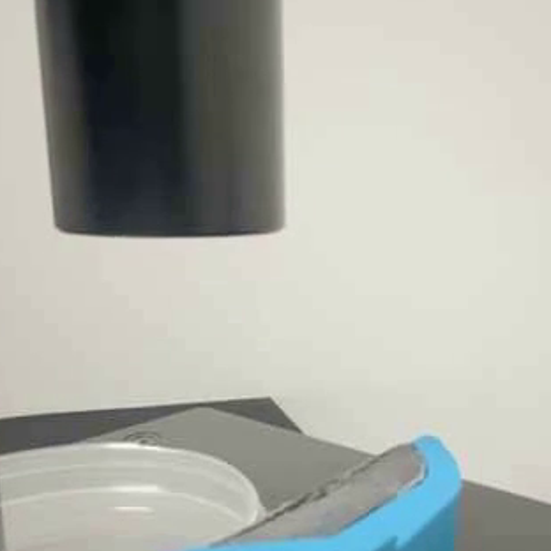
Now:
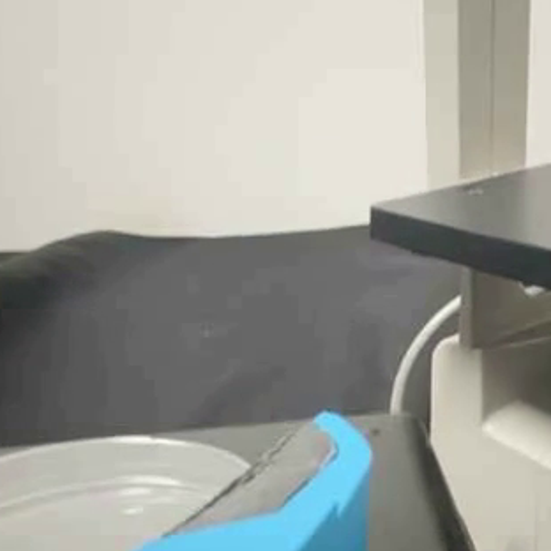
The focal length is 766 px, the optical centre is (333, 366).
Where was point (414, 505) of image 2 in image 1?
moved
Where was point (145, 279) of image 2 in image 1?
out of view
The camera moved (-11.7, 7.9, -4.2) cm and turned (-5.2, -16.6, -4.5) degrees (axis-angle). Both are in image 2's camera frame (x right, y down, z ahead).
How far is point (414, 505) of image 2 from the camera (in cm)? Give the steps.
Match in image 1: it moved, so can't triangulate
Depth by eye ≈ 20.1 cm
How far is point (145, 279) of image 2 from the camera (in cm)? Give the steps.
Match in image 1: out of view, so can't triangulate
Depth by eye ≈ 81.1 cm
